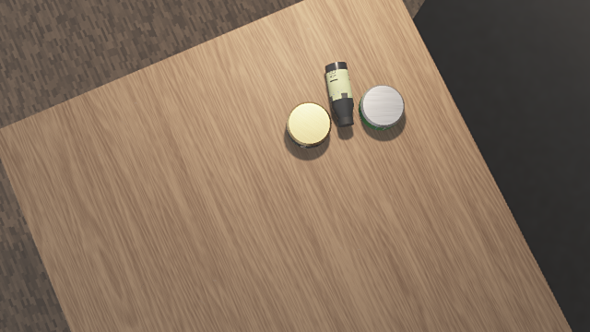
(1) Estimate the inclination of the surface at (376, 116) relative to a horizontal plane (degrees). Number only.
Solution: 0
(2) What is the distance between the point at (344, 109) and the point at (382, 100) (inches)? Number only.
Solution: 3
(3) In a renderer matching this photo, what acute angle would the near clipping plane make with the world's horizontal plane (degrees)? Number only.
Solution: 9
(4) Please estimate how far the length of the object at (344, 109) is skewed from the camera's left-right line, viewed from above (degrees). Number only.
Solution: 81
